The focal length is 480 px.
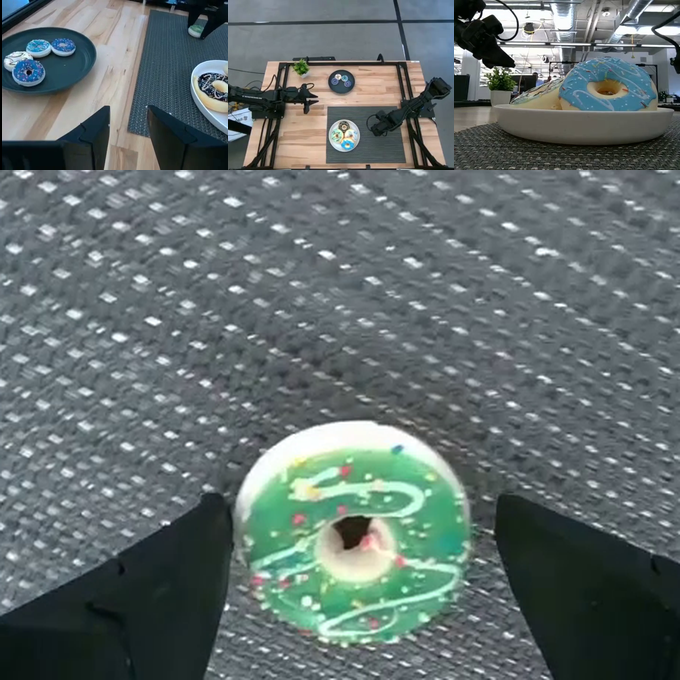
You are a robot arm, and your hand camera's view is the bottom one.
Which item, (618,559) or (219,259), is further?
(219,259)

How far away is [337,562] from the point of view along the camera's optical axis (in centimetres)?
9.6

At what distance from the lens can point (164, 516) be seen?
0.113 metres

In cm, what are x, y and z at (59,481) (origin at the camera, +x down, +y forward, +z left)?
(1.4, 11.1, 6.6)

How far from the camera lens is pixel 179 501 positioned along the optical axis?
112mm

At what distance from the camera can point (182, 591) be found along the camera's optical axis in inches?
2.93

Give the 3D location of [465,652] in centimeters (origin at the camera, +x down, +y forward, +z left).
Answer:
(5.8, 12.3, -3.2)

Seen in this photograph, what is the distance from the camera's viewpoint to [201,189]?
9.2cm

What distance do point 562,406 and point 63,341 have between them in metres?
0.107

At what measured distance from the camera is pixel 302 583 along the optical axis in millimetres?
95

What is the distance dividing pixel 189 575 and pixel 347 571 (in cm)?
3.2

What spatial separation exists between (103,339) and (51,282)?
15 millimetres

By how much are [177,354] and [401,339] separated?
48 mm

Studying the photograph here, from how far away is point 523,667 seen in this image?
124 mm

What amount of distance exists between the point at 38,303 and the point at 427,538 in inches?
3.66

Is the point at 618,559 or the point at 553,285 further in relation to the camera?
the point at 553,285

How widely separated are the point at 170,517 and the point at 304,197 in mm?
76

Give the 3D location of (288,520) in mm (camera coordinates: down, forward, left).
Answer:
(18, 90, 10)

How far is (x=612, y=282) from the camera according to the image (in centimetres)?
9.6

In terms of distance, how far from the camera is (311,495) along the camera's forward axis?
88mm
